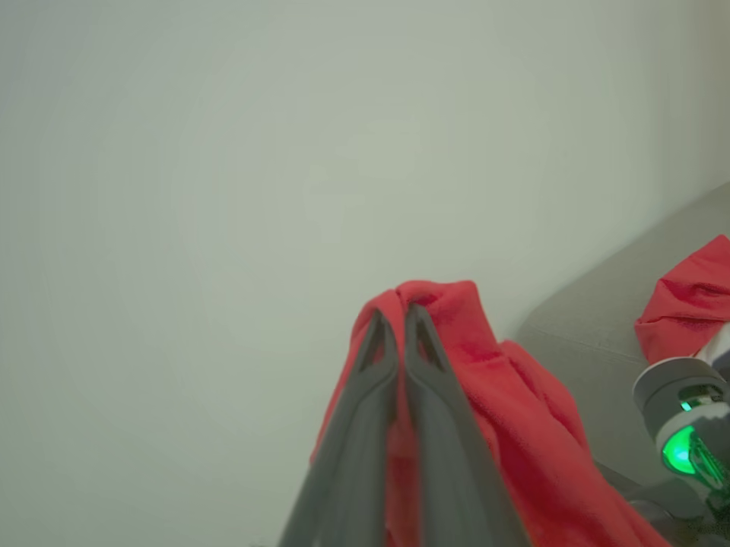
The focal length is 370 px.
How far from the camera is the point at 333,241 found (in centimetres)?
54.8

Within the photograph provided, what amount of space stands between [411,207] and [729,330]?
1.486ft

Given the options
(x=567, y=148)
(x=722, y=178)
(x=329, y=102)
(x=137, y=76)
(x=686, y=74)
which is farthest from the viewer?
(x=722, y=178)

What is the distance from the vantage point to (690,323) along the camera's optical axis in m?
0.407

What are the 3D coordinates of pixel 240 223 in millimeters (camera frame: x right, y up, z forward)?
(-157, 63, 491)

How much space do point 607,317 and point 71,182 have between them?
2.424ft

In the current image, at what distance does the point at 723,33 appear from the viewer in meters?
0.918

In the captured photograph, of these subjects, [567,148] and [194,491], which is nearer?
[194,491]

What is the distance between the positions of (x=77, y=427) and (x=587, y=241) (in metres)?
0.941

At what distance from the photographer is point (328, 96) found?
1.655 ft

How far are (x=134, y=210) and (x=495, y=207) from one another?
1.810ft

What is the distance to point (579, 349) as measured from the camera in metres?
0.561

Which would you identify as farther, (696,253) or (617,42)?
(617,42)

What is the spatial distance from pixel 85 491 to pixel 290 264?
1.224 feet

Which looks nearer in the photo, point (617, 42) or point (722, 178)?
point (617, 42)

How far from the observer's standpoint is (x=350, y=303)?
1.891 ft

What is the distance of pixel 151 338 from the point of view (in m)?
0.476

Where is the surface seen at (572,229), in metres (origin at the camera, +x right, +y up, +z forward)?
(0.454, 0.094, 0.760)

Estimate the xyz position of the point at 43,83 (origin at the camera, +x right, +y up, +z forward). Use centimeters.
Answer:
(-32.6, 19.2, 38.3)

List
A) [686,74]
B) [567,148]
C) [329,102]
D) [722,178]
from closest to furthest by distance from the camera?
[329,102]
[567,148]
[686,74]
[722,178]

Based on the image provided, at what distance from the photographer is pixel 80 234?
1.393 ft

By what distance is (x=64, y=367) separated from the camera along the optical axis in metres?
0.444

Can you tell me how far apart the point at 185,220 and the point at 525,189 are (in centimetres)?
57.8
